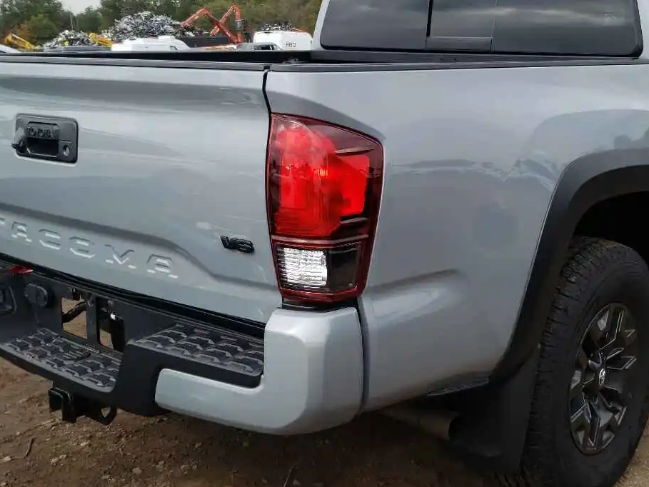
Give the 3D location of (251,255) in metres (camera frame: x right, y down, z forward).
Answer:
(-0.17, 0.03, 1.96)

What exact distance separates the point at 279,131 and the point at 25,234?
1.14 meters

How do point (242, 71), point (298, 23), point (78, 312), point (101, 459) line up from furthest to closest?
point (298, 23)
point (101, 459)
point (78, 312)
point (242, 71)

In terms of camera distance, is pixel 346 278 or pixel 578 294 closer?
pixel 346 278

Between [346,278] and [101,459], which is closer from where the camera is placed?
[346,278]

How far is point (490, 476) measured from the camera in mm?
2663

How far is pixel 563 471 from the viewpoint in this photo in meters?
2.52

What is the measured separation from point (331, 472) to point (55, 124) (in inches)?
62.0

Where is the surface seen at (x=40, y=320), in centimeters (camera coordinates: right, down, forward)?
(-90, 24, 272)

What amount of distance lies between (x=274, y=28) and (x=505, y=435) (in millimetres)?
29376

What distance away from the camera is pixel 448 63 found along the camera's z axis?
7.05 ft

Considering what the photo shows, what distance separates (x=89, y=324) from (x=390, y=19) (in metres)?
1.99

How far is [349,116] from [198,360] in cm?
71

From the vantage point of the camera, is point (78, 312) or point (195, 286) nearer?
point (195, 286)

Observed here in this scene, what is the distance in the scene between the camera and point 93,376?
93.0 inches

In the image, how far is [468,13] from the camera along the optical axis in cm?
339

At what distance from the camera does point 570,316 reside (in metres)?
2.42

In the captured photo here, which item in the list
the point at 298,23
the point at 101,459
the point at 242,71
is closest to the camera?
the point at 242,71

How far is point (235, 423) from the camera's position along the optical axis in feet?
6.65

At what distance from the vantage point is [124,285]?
2.33 m

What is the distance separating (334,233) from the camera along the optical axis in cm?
185

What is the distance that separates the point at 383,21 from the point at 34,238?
1.90 meters

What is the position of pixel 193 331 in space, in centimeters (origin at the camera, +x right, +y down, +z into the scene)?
(-34, 23, 220)
